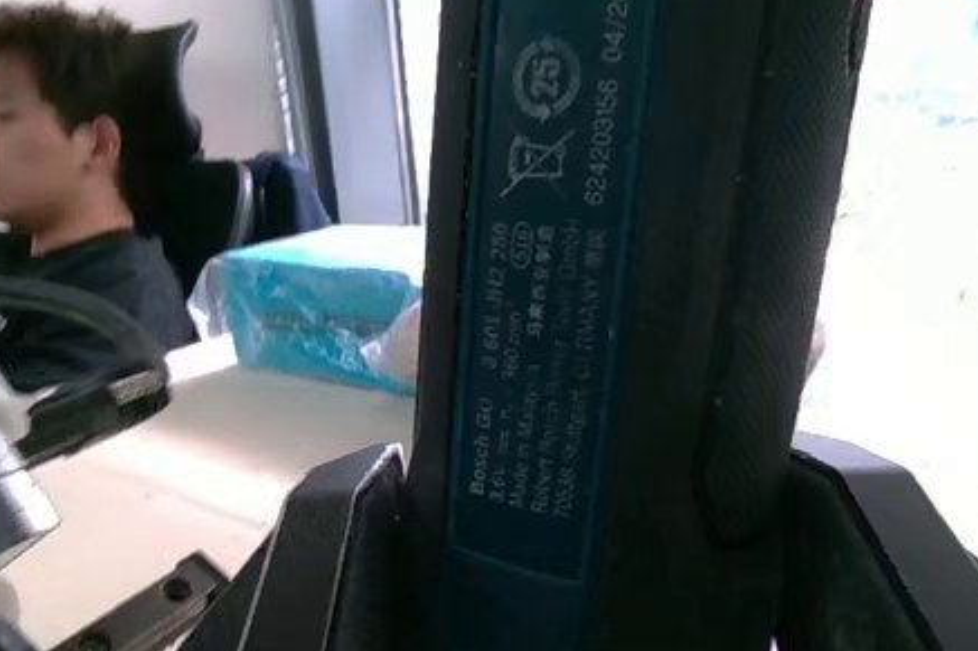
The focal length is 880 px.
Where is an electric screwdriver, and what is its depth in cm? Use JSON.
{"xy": [650, 59], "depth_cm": 6.1}
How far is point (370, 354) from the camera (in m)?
0.502
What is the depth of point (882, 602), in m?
0.065
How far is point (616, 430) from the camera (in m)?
0.068
